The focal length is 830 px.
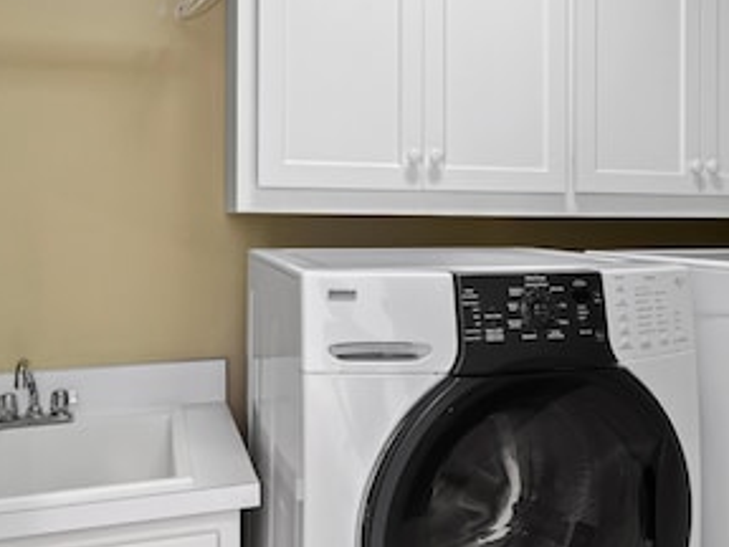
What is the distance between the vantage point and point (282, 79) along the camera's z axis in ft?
5.68

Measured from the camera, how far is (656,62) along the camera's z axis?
1962 mm

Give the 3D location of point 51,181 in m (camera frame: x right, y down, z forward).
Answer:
(-0.71, -0.22, 1.97)

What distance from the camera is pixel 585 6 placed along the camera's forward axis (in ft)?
6.23

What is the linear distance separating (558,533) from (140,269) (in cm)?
117

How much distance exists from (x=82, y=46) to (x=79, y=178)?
1.00ft

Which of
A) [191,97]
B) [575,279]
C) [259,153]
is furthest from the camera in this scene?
[191,97]

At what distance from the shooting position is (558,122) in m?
1.90

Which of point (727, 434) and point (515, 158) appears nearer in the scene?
point (727, 434)

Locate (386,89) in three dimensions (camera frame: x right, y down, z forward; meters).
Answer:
(0.05, -0.40, 1.79)

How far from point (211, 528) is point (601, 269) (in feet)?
2.63

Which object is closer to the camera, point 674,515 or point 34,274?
point 674,515

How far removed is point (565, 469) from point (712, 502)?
35 centimetres

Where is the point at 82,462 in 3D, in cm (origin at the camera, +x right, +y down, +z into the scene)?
(-61, 41, 190)

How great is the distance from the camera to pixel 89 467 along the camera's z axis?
6.25 feet

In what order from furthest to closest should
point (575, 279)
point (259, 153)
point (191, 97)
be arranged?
point (191, 97), point (259, 153), point (575, 279)

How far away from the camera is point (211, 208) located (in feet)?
6.80

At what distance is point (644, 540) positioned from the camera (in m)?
1.38

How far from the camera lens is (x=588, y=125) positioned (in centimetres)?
193

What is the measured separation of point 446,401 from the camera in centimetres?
126

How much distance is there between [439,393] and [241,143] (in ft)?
2.44

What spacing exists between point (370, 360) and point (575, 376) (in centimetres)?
34

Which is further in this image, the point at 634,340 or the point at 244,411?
the point at 244,411
